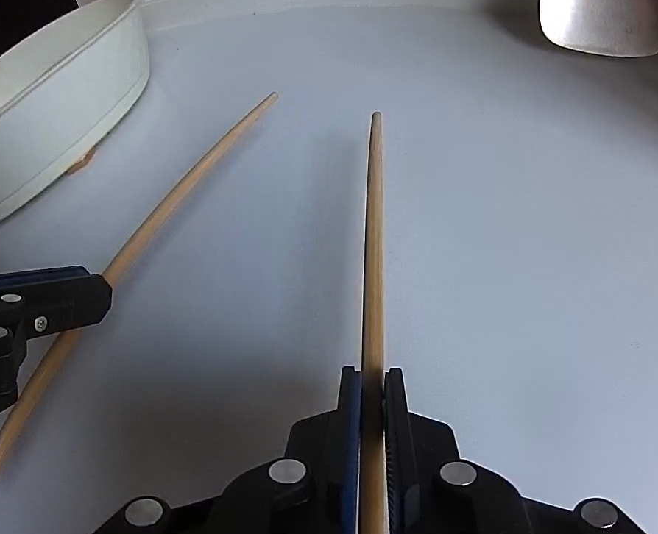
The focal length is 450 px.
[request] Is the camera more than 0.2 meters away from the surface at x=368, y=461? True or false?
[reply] False
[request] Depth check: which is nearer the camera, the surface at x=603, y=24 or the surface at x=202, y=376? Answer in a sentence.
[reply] Comparing how far the surface at x=603, y=24 and the surface at x=202, y=376 are from the camera, the nearer is the surface at x=202, y=376.
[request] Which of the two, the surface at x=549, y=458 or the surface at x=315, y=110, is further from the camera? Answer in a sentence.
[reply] Of the surface at x=549, y=458 and the surface at x=315, y=110, the more distant from the viewpoint is the surface at x=315, y=110.
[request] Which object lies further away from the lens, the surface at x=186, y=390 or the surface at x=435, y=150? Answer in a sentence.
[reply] Ranking the surface at x=186, y=390 and the surface at x=435, y=150 by depth, the farther comes out as the surface at x=435, y=150.
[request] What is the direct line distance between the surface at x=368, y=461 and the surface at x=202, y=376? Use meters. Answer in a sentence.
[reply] A straight line from the surface at x=368, y=461 to the surface at x=202, y=376 would be 0.088 meters long.
